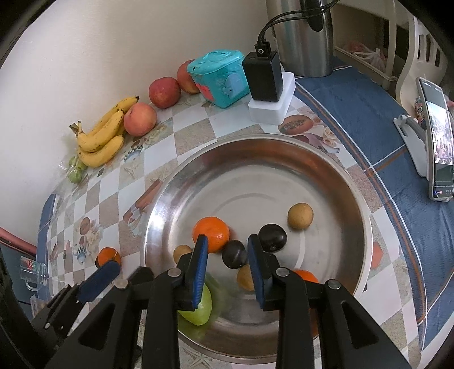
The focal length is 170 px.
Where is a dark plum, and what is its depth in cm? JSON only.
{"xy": [234, 254], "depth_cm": 14.9}
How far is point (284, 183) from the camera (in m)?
0.18
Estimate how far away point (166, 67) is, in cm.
31.9
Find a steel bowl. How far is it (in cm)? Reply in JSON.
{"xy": [326, 159], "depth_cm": 14.8}
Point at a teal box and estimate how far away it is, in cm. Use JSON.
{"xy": [220, 78], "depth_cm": 21.7}
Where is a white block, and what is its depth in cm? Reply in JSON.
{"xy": [270, 111], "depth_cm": 20.8}
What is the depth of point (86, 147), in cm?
30.0
